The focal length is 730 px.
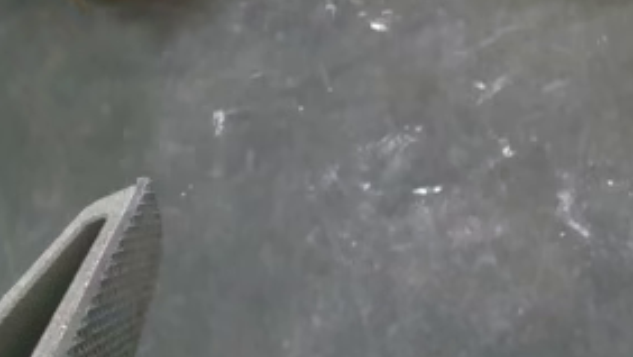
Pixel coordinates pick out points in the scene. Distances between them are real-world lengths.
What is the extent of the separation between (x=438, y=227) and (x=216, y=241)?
0.301 feet

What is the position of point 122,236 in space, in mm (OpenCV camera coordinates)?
(-29, 9, 113)

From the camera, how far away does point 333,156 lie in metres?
0.315

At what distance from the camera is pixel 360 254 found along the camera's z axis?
0.283 meters

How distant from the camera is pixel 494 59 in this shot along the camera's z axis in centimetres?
32.4

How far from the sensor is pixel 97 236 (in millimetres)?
114

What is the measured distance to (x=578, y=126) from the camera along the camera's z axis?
292 millimetres

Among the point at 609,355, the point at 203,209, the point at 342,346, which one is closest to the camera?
the point at 609,355

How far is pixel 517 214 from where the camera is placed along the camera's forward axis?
0.903 ft

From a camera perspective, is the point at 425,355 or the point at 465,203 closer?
the point at 425,355

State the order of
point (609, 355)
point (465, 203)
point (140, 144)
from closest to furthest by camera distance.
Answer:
point (609, 355)
point (465, 203)
point (140, 144)

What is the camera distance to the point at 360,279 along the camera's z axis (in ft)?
0.907

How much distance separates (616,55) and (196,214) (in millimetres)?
191

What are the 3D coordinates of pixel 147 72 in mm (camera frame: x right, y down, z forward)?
(-83, -51, 374)

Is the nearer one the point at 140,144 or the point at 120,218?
the point at 120,218

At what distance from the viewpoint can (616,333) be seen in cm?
23.9

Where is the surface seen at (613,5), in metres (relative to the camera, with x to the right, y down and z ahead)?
(0.133, -0.077, 0.325)

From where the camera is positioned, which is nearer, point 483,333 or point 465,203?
point 483,333

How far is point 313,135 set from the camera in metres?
0.323

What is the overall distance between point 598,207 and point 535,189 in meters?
0.025

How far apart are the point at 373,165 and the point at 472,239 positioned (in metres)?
0.055

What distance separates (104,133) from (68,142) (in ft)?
0.060

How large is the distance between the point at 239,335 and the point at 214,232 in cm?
5.0
